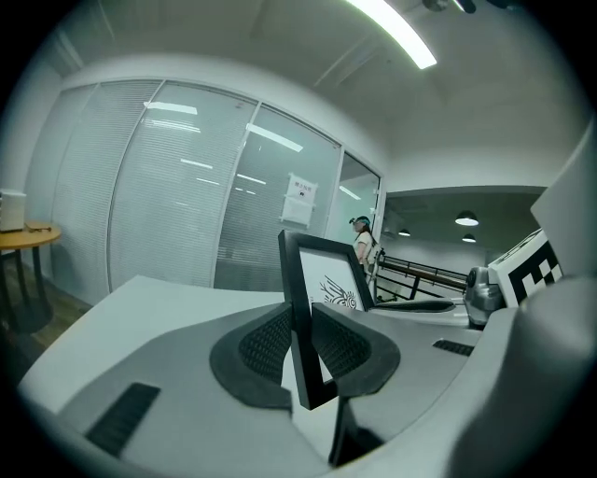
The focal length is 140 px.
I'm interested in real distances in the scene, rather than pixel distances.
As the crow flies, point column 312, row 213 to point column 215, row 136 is 1.27 m.
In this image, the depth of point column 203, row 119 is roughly 0.93 m.
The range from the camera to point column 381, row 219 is 2.23 m.
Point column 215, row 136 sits 1.02 m from the camera.
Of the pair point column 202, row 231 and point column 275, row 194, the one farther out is point column 275, row 194.
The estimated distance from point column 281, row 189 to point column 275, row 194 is 0.08 m.
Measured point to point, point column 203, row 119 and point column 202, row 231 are 1.07 m apart.
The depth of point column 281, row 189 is 1.39 m.
